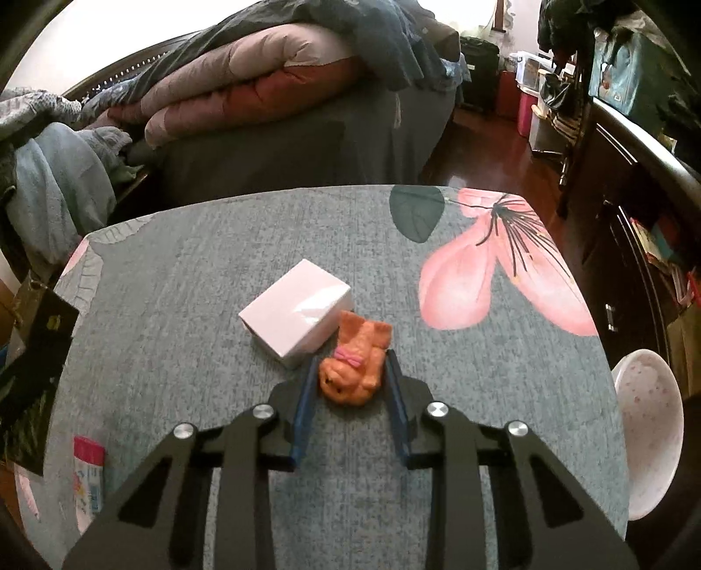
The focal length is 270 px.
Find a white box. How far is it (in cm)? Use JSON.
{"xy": [298, 318], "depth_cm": 12.5}
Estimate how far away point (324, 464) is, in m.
0.10
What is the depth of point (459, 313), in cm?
14.3
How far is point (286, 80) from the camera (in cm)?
27.7
